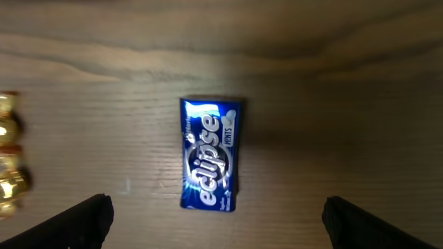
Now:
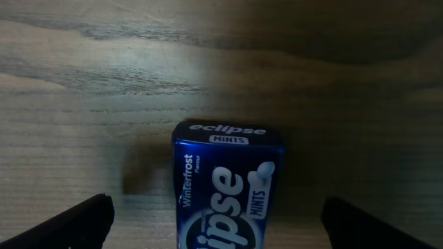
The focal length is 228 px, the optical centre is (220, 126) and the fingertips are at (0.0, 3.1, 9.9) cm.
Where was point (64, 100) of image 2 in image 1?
[118, 87]
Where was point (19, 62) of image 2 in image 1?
[97, 66]
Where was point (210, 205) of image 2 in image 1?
[201, 138]
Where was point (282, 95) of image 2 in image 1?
[242, 79]
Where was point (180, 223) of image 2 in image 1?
[184, 151]
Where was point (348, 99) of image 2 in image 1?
[281, 80]
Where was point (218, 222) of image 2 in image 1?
[206, 150]
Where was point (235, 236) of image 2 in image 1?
[217, 159]
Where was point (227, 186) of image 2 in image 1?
[210, 125]
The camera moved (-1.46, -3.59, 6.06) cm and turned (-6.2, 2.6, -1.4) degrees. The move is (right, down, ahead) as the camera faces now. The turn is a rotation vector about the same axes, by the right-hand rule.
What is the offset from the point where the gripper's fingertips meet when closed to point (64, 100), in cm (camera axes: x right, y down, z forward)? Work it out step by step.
Match in image 1: (118, 87)
Lens distortion: small
With the camera's turn undone = (118, 87) rotated by (6.2, -2.6, 1.4) degrees = (104, 57)
Shift in y = 57 - 100 = -43 px
Pixels from centre = 57 - 126 = -69 px
Depth = (focal length * move down - pixels from centre * move ahead) / shift = (228 * (-3.59) - (-69) * 6.06) / (-43) = (-818.52 - (-418.14)) / (-43) = -400.38 / (-43) = 9.3 cm
Right of the camera = (x - centre x) * depth / focal length = (64 - 220) * 9.3 / 228 = -6.4 cm
Down from the camera = (y - centre y) * depth / focal length = (100 - 126) * 9.3 / 228 = -1.1 cm
Offset = (right, down, depth) - fingertips = (-6.4, -1.1, 9.3) - (0.0, 3.1, 9.9) = (-6.4, -4.2, -0.6) cm
Would the fingertips close on that exact spot? no
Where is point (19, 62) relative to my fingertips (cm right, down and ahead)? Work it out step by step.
Match in image 1: (97, 66)
Lens distortion: small
With the camera's turn undone = (97, 66) rotated by (6.2, -2.6, 1.4) degrees = (80, 33)
Shift in x = 80 - 19 = 61 px
Pixels from centre = 80 - 220 = -140 px
Depth = (focal length * move right - pixels from centre * move ahead) / shift = (228 * (-1.46) - (-140) * 6.06) / 61 = (-332.88 - (-848.4)) / 61 = 515.52 / 61 = 8.5 cm
Right of the camera = (x - centre x) * depth / focal length = (19 - 220) * 8.5 / 228 = -7.5 cm
Down from the camera = (y - centre y) * depth / focal length = (62 - 126) * 8.5 / 228 = -2.4 cm
Offset = (right, down, depth) - fingertips = (-7.5, -2.4, 8.5) - (0.0, 3.1, 9.9) = (-7.5, -5.5, -1.4) cm
Would the fingertips close on that exact spot? no
